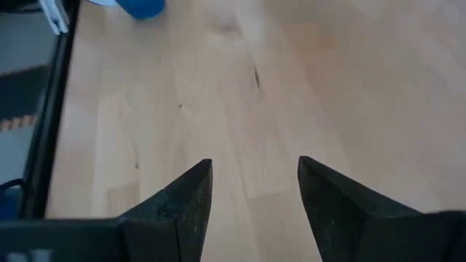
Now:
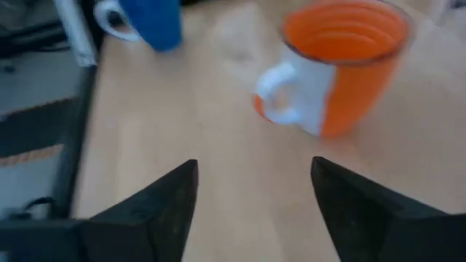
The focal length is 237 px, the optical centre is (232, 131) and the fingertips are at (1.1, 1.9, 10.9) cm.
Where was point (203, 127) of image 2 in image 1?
[183, 109]
